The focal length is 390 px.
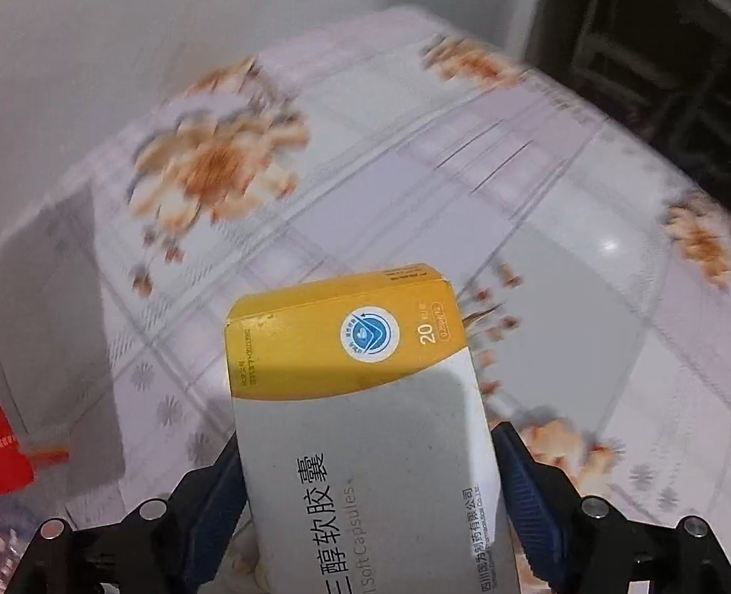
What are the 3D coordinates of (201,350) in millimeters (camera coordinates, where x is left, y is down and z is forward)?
(83, 26, 180)

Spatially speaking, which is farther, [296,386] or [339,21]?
[339,21]

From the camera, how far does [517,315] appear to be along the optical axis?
19.3cm

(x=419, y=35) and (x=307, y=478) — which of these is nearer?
(x=307, y=478)

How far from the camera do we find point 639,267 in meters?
0.214

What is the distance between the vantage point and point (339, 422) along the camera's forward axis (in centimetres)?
9.6

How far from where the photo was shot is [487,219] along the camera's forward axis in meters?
0.226

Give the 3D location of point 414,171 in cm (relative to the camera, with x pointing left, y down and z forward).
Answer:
(-3.2, -8.4, 24.5)

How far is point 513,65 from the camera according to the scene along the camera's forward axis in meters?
0.351

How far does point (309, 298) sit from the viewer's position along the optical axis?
0.366 feet

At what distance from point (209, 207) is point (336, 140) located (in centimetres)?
10.0

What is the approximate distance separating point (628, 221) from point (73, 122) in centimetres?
45.8

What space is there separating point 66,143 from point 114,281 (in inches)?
6.89

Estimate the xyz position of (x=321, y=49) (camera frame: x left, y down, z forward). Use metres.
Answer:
(0.043, -0.245, 0.320)

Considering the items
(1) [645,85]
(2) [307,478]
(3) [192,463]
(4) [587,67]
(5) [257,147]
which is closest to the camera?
(2) [307,478]

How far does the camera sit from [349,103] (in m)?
0.283

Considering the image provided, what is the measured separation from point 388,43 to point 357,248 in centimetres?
27.1

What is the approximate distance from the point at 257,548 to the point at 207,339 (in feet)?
0.343

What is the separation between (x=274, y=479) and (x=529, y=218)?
0.701 feet

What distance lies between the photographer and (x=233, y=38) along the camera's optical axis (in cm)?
31.1

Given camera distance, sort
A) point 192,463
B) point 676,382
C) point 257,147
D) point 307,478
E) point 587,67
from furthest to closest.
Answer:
point 587,67 > point 257,147 > point 676,382 > point 192,463 > point 307,478

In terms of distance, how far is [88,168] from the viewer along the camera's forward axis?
0.239 m

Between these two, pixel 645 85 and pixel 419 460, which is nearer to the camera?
pixel 419 460
